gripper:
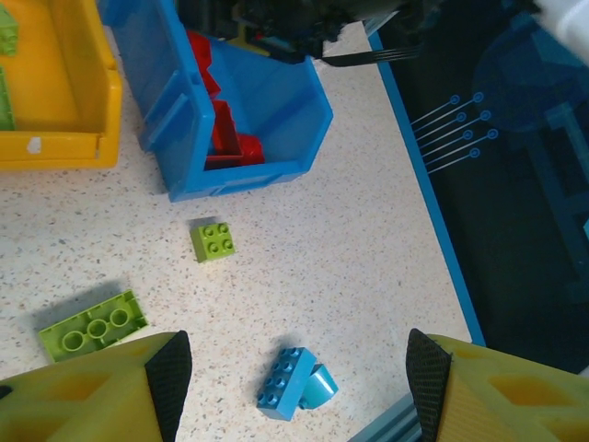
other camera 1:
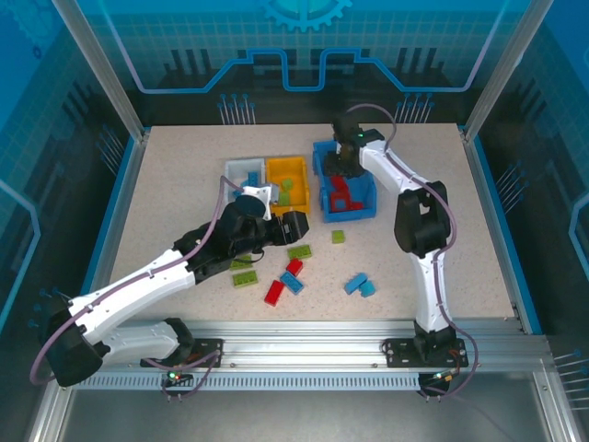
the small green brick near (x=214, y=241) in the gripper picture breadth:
0.037 m
